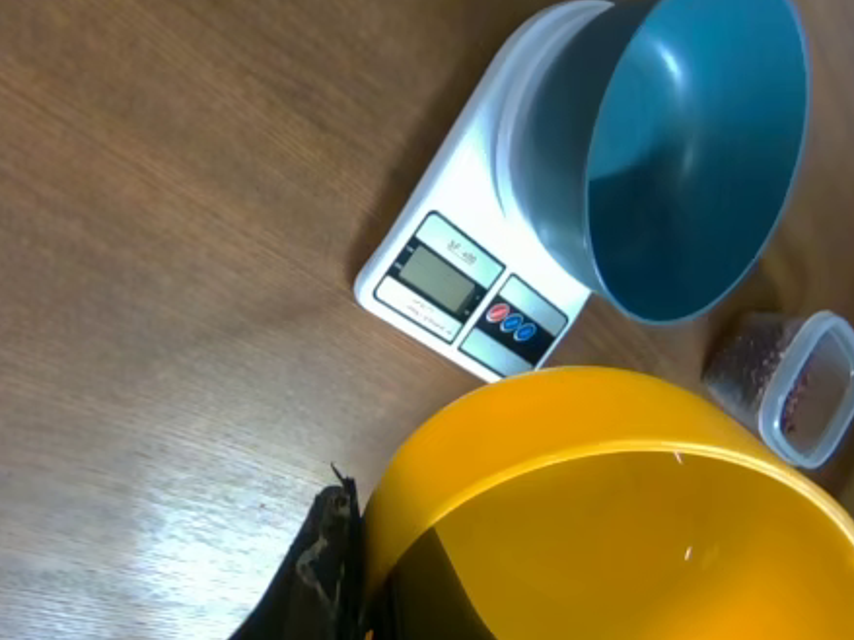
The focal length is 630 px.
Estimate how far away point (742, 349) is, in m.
0.537
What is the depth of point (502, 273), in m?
0.365
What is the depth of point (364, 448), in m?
0.378
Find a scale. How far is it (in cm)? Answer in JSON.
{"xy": [465, 281], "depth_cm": 35.5}
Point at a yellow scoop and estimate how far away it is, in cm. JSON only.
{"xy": [635, 533], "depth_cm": 10.9}
